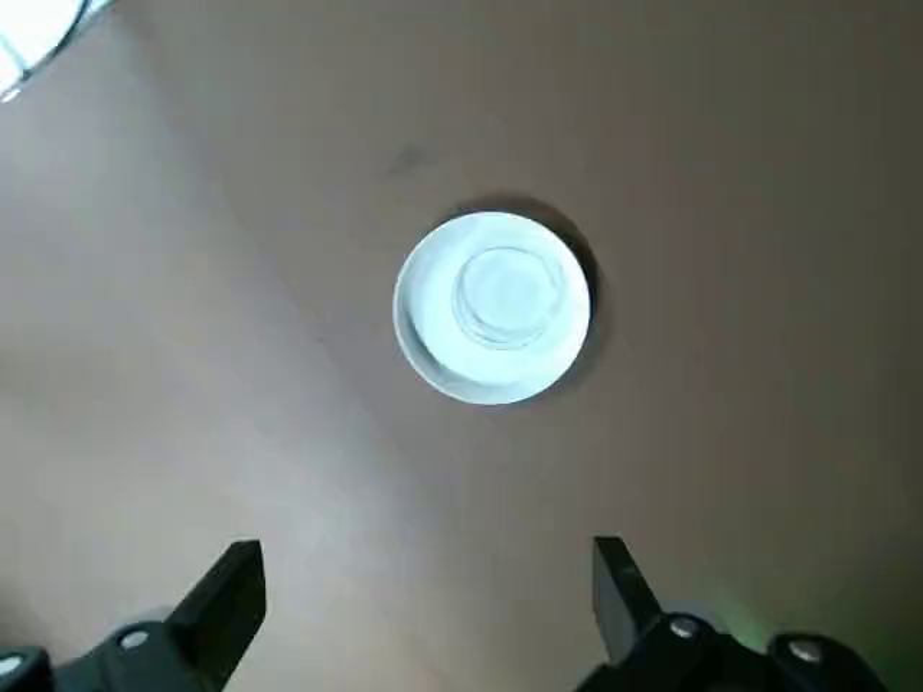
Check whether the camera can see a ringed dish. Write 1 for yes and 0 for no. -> 1
